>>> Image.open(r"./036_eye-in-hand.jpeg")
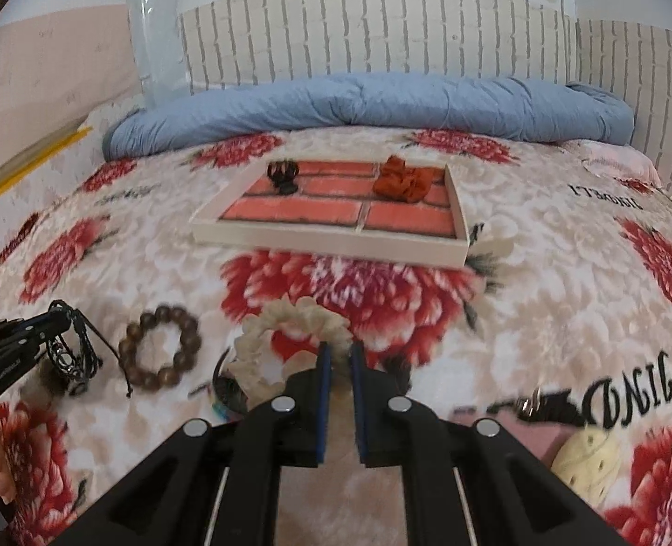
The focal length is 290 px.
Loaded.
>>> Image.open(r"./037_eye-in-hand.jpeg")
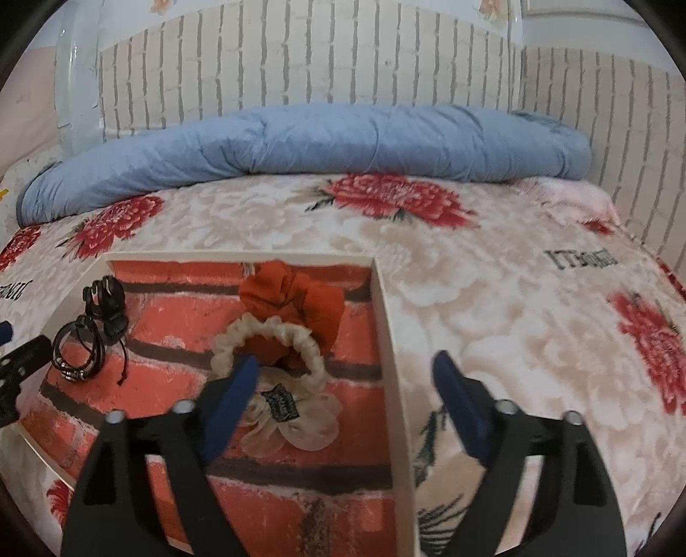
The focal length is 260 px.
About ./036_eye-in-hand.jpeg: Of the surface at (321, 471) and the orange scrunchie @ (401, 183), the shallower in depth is the surface at (321, 471).
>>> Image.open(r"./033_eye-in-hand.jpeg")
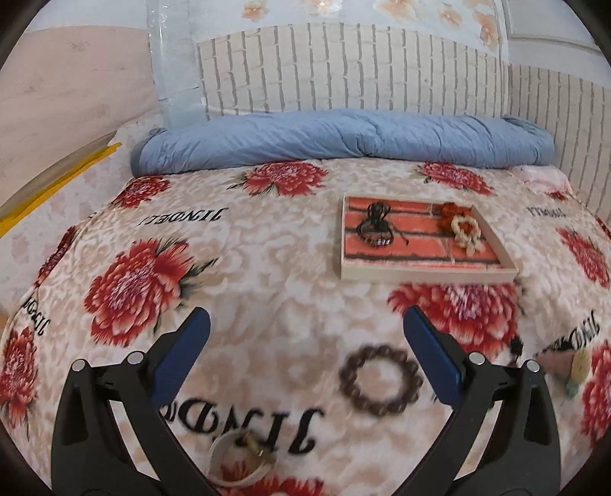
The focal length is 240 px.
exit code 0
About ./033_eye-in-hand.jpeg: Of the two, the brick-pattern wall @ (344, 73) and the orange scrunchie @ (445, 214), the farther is the brick-pattern wall.
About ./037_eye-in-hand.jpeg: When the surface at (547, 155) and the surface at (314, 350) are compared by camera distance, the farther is the surface at (547, 155).
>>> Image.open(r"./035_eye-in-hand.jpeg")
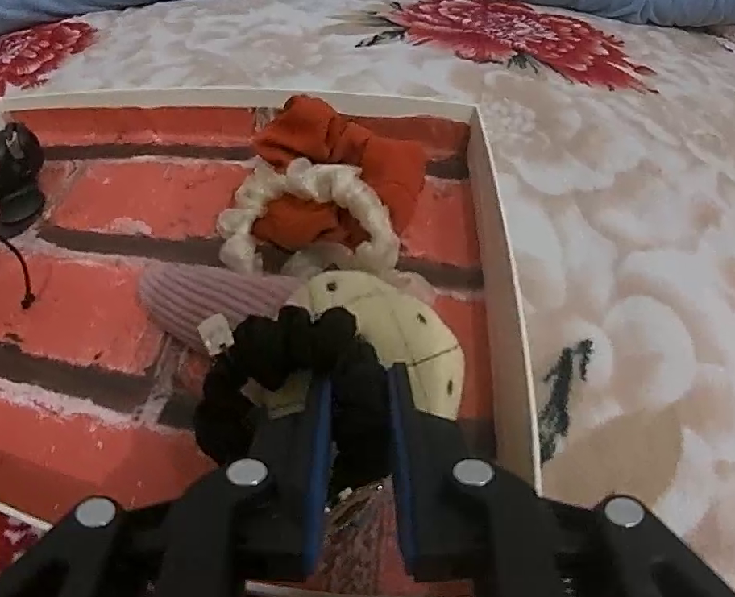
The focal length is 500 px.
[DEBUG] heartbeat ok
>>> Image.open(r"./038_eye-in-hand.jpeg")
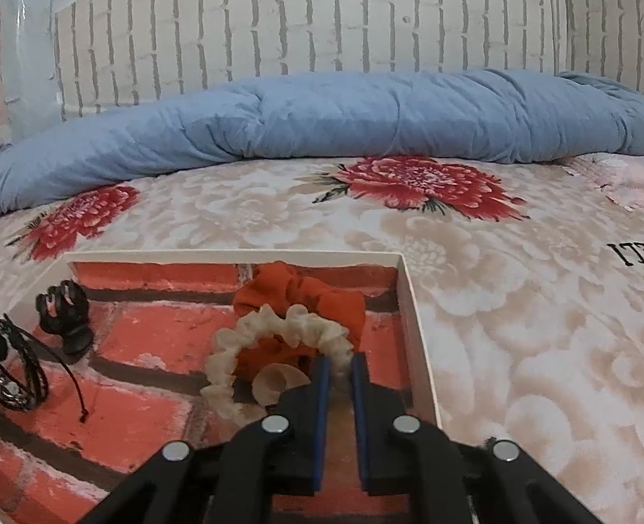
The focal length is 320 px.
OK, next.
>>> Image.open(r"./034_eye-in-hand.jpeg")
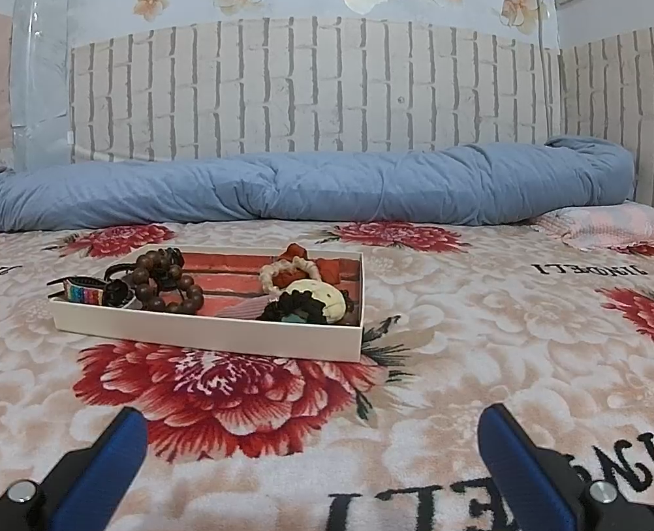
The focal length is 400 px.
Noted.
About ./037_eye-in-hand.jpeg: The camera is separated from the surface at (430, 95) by eighty centimetres.
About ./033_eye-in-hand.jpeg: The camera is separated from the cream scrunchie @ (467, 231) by forty centimetres.
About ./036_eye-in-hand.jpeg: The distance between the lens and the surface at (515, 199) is thirty-eight centimetres.
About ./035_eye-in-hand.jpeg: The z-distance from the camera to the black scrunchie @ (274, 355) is twelve centimetres.
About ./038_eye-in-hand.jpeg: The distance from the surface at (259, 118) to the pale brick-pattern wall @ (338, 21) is fifty-three centimetres.
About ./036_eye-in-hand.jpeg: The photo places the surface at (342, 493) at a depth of fourteen centimetres.
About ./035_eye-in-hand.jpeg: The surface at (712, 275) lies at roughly twenty-one centimetres from the camera.
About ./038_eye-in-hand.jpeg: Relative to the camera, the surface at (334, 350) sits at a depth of eleven centimetres.
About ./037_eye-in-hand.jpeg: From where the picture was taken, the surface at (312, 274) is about twenty-four centimetres away.
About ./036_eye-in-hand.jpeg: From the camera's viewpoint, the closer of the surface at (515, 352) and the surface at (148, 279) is the surface at (515, 352).
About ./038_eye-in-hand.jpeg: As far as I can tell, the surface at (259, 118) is fifty-three centimetres from the camera.
